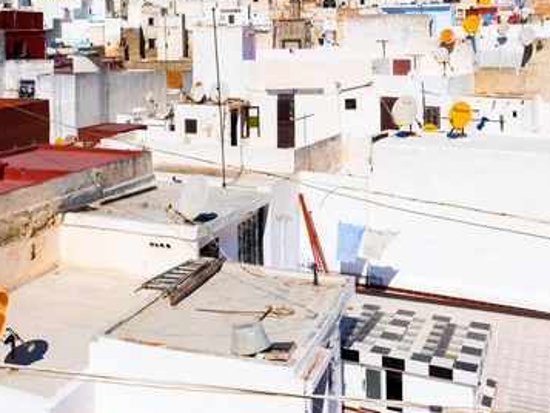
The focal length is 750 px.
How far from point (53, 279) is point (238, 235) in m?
3.09

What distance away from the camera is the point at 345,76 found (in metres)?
20.8

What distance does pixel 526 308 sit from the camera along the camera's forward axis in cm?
1308

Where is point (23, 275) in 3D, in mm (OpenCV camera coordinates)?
(-3632, 994, 10667)

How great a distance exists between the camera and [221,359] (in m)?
7.18

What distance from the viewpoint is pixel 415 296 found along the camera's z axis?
13.3 metres

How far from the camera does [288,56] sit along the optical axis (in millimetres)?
22179

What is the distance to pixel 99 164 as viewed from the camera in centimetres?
1252

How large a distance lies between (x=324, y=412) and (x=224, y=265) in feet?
9.86

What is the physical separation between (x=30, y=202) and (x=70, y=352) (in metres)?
2.90

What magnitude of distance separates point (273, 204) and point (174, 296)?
17.2 feet

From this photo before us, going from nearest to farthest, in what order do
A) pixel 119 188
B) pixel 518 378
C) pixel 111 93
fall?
pixel 518 378, pixel 119 188, pixel 111 93

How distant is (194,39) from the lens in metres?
24.0

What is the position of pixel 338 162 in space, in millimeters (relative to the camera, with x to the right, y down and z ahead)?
(1535, -1075, 18301)

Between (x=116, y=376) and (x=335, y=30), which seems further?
(x=335, y=30)

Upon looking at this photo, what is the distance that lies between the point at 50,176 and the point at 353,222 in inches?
236

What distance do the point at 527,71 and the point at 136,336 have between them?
1909 cm

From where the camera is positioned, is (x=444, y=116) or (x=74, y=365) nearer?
(x=74, y=365)

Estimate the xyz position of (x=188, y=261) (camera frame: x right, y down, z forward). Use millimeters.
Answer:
(-1195, 755, 10313)

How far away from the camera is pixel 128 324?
8.11 m

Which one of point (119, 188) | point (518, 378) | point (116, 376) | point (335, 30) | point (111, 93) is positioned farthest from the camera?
point (335, 30)

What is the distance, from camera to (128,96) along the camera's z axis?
25.0 m
